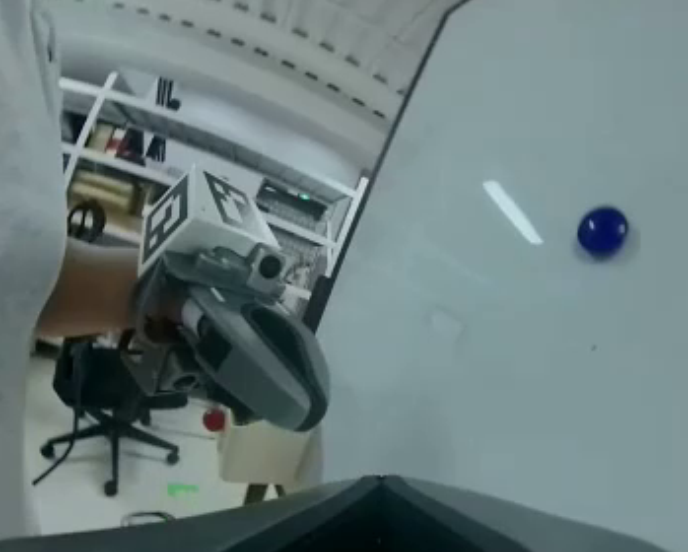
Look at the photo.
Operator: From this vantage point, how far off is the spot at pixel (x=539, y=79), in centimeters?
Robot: about 22.7 cm
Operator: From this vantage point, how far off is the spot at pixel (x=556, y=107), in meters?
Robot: about 0.199 m
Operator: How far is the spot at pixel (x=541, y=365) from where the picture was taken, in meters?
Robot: about 0.142 m
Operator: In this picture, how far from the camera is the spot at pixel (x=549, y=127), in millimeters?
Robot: about 201 mm
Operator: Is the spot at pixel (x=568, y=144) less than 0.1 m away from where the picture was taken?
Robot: nope
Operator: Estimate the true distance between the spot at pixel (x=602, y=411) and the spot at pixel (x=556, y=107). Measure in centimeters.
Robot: about 23.4 cm
